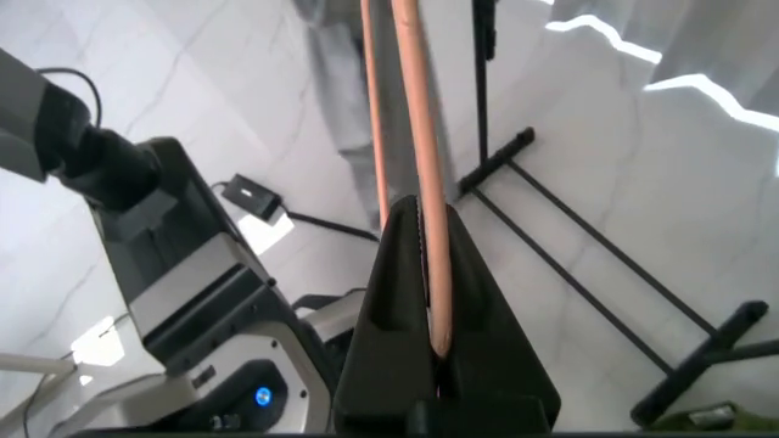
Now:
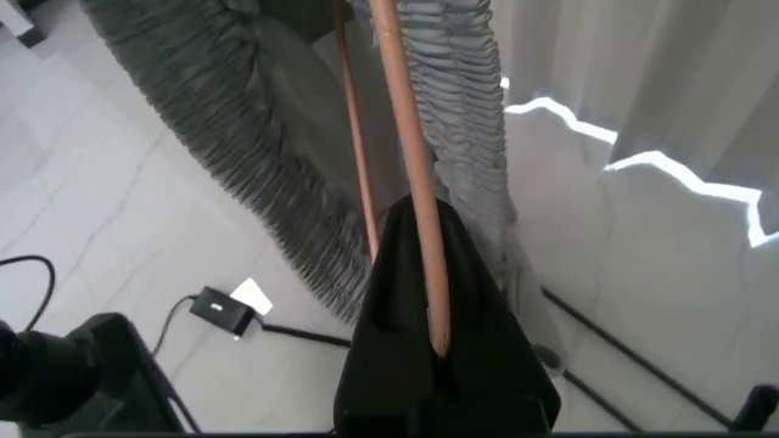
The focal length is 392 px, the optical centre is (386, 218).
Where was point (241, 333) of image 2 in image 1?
[268, 218]
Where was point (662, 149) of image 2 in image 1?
[706, 73]
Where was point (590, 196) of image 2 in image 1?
[621, 117]
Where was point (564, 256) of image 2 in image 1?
[583, 172]
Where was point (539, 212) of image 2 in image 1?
[566, 129]
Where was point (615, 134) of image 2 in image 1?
[659, 55]
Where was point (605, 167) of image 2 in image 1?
[644, 87]
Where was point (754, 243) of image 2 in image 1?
[777, 174]
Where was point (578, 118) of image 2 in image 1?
[623, 38]
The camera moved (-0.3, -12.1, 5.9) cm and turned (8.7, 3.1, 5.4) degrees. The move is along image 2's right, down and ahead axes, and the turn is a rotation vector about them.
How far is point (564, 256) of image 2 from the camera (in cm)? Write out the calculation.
In image 1: (583, 172)
Lens distortion: small
With the camera's turn undone = (583, 172) rotated by (-8.7, -3.1, -5.4) degrees = (553, 215)
Parallax in y = 215 - 256 = -41 px
Pixels from centre = 215 - 218 = -3 px
Depth = (focal length * move down - pixels from centre * move ahead) / parallax = (392 * (-12.1) - (-3) * 5.9) / (-41) = (-4743.2 - (-17.7)) / (-41) = -4725.5 / (-41) = 115.3 cm
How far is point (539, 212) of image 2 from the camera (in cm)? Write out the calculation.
In image 1: (566, 129)
Lens distortion: small
With the camera's turn undone = (566, 129) rotated by (-8.7, -3.1, -5.4) degrees = (531, 176)
Parallax in y = 176 - 212 = -36 px
Pixels from centre = 176 - 218 = -42 px
Depth = (focal length * move down - pixels from centre * move ahead) / parallax = (392 * (-12.1) - (-42) * 5.9) / (-36) = (-4743.2 - (-247.8)) / (-36) = -4495.4 / (-36) = 124.9 cm
